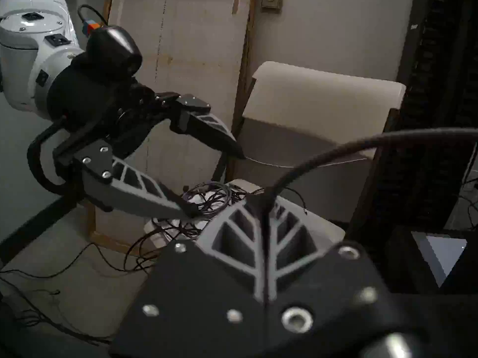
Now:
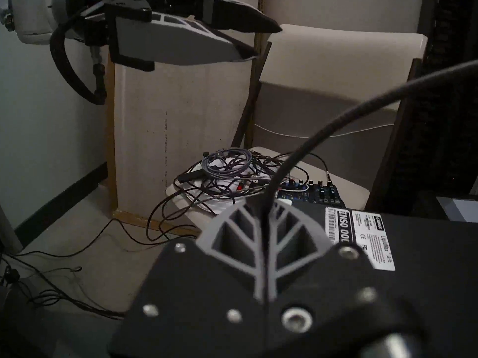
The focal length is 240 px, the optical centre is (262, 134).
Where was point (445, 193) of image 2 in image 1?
[420, 229]
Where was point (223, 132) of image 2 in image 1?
[204, 162]
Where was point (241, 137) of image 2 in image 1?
[222, 170]
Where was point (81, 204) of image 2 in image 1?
[59, 223]
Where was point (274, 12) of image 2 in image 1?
[262, 47]
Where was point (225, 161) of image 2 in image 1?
[204, 197]
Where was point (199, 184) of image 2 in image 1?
[177, 223]
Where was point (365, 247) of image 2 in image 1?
hidden
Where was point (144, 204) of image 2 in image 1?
[123, 228]
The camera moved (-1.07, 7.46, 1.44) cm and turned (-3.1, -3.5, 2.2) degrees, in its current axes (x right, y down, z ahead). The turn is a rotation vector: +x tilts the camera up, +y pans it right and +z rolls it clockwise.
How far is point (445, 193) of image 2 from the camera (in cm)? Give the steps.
Same point in image 1: (420, 229)
Lens distortion: too large to triangulate
Estimated depth ≈ 82.3 cm
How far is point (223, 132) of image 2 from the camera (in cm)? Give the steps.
Same point in image 1: (204, 162)
Lens distortion: small
Without the rotation = (204, 162) rotated by (3.1, 3.5, -2.2) degrees = (220, 151)
Disparity in y = 151 − 132 = 19 px
Pixels from centre = 151 − 134 = 17 px
Depth = (focal length × move down − pixels from centre × move ahead) / disparity = (240 × 7.46 − 17 × 1.44) / 19 = (1790.4 − 24.48) / 19 = 1765.92 / 19 = 92.9 cm
